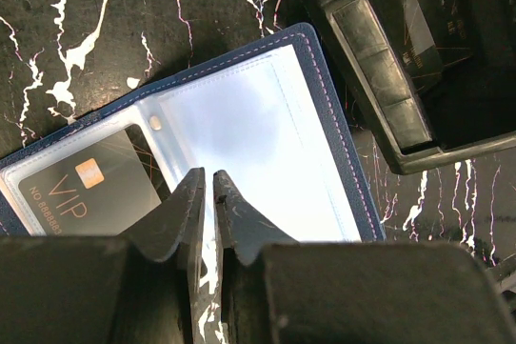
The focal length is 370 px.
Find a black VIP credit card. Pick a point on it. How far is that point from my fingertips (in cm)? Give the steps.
Where the fingertips would meet: pixel (207, 178), depth ≈ 14.9 cm
Black VIP credit card: pixel (95, 192), depth ≈ 15.7 cm
Forward = object depth − fingertip depth = 15.7 − 14.9 = 0.8 cm
Right of the fingertips ≈ -4.8 cm
Down from the fingertips ≈ 0.7 cm
Distance = √(forward² + right² + down²) = √(0.8² + (-4.8)² + 0.7²) = 4.9 cm
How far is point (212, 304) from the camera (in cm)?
19.9
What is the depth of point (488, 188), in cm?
30.6
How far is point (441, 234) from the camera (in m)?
0.284
